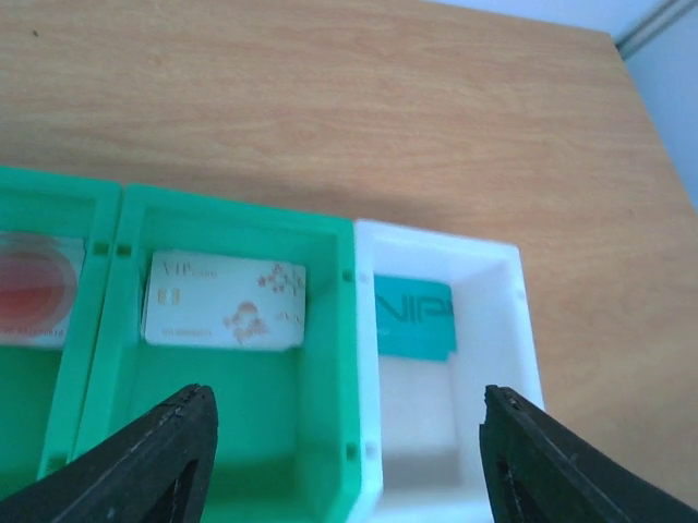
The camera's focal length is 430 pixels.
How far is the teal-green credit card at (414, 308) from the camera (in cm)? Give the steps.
Physical span ≈ 5.7 cm
Edges: (414, 279), (414, 357)
Span in the image = 357 − 279 = 78 px
Distance = focal length × physical span / span in the image = 430 × 5.7 / 78 = 31.4 cm
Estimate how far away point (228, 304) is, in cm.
26.0
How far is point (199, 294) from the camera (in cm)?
25.6
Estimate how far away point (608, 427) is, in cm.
36.3
